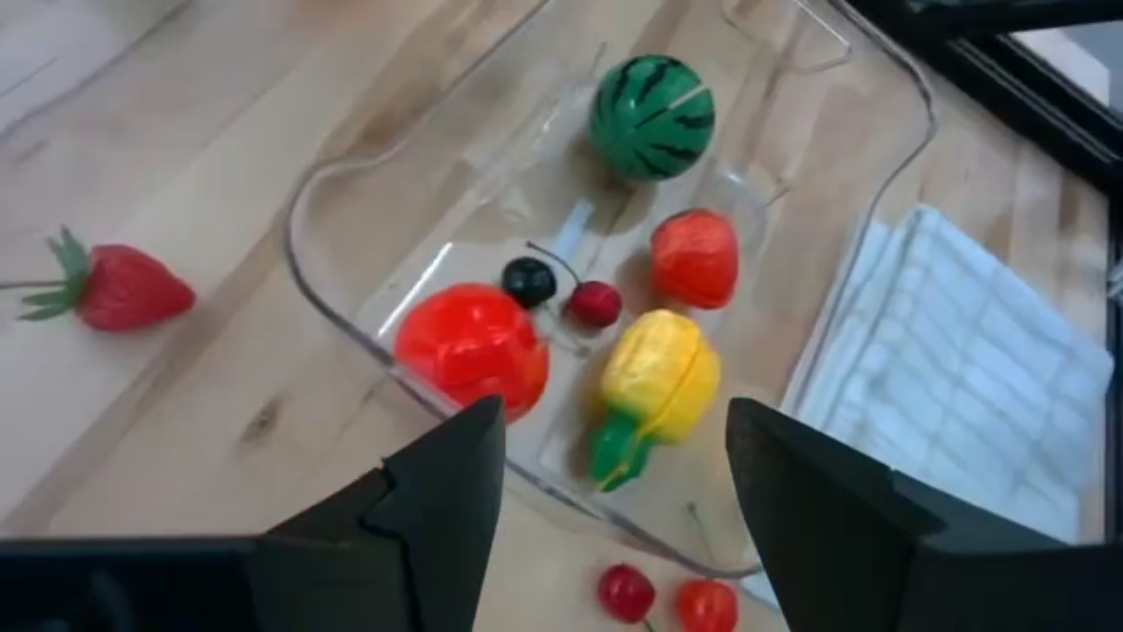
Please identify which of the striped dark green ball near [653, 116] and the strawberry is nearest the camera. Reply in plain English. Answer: The strawberry is the nearer one.
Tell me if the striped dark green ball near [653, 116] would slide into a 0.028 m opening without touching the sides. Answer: No
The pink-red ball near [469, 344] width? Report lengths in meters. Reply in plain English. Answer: 0.056 m wide.
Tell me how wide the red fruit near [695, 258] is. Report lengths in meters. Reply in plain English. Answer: Around 0.042 m across.
